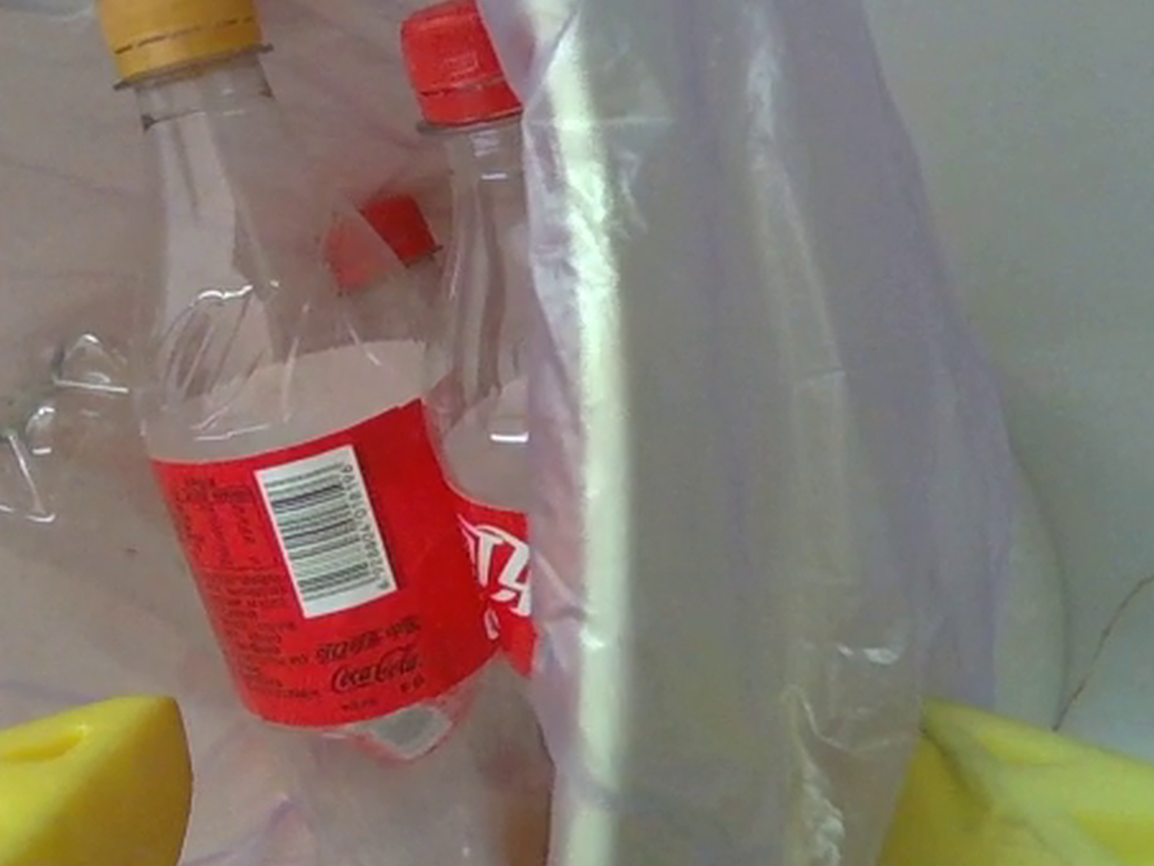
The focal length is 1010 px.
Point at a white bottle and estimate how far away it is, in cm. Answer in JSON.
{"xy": [277, 389], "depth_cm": 18.6}
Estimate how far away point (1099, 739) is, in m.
0.288
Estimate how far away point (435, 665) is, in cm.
18.7
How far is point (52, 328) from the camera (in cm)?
27.1
